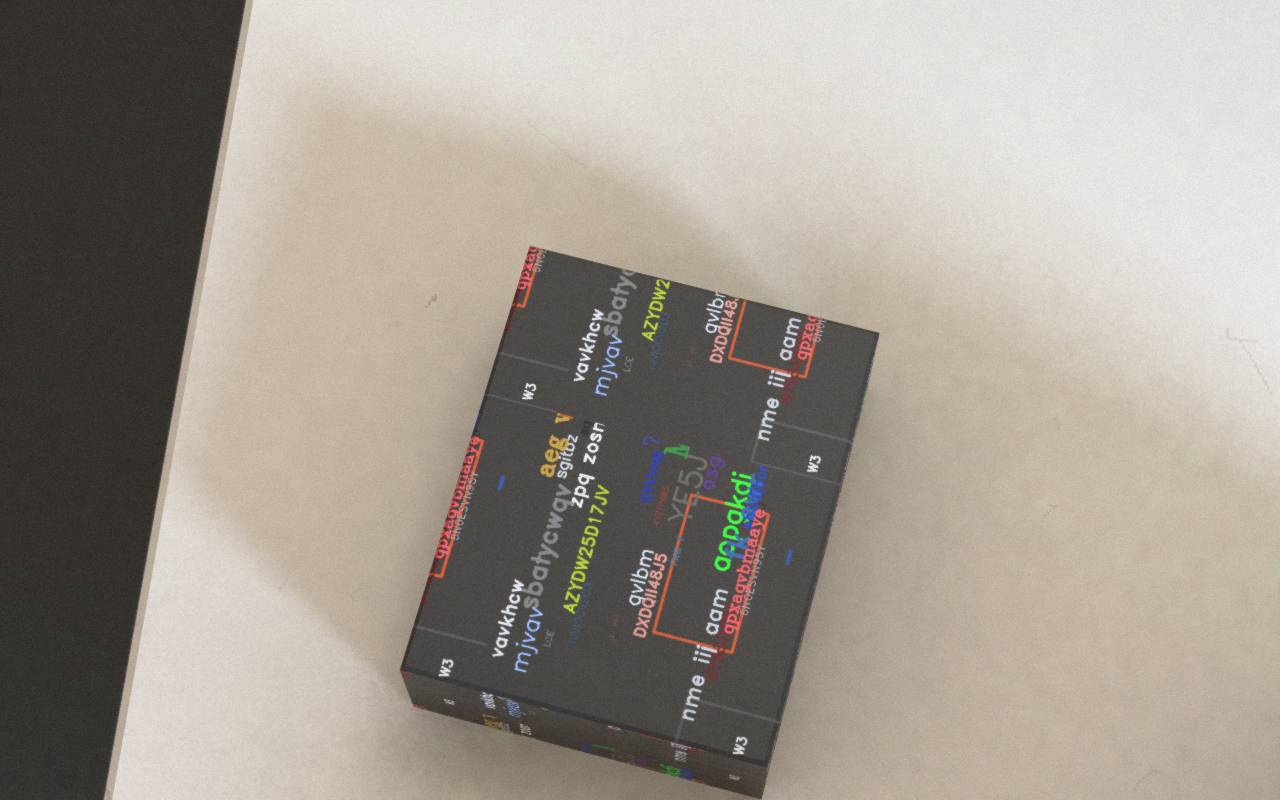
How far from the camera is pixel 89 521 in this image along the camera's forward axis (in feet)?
4.943

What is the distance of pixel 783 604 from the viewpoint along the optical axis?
47.9 centimetres

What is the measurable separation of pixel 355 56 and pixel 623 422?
10.9cm

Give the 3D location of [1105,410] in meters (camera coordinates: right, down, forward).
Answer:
(0.090, 0.002, 0.523)

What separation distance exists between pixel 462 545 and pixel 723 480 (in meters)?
0.048

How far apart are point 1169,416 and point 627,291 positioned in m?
0.109

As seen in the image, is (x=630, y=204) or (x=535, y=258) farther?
(x=630, y=204)

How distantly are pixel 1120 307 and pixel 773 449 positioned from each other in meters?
0.086

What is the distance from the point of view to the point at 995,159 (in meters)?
0.541

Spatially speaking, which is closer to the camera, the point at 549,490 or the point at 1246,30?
the point at 549,490

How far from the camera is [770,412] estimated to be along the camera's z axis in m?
0.491

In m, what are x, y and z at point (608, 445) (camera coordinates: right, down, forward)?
(-0.006, 0.008, 0.489)

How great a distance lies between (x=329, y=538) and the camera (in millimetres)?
515

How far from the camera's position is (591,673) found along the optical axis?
1.559 ft

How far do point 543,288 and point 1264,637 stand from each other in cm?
15.0

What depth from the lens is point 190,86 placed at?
1.595m

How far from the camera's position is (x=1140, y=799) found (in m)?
0.498

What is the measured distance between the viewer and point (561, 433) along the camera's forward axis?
0.490 m

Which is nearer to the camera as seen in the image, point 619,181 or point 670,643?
point 670,643

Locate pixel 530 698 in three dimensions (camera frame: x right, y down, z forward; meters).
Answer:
(-0.019, 0.052, 0.474)

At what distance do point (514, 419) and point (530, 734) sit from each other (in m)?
0.059
